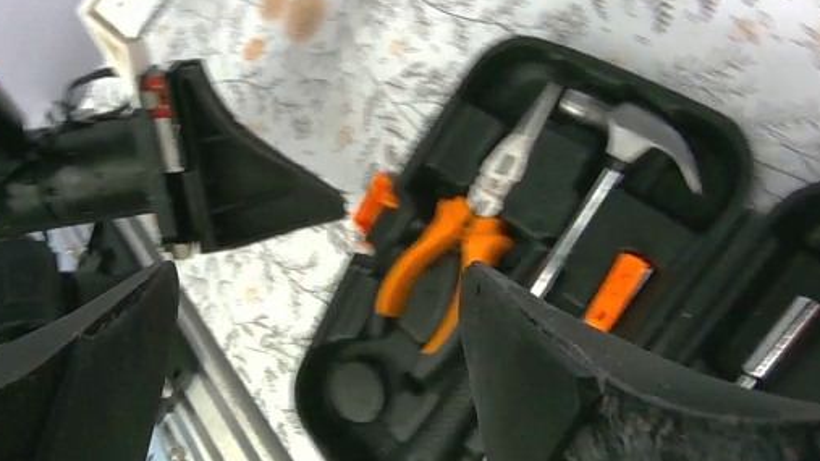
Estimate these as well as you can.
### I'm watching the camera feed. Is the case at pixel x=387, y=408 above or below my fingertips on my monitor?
Below.

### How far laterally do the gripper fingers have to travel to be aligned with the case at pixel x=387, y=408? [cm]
3.8 centimeters right.

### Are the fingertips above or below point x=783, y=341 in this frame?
Above.

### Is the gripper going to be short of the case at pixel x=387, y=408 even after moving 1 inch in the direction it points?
Yes.

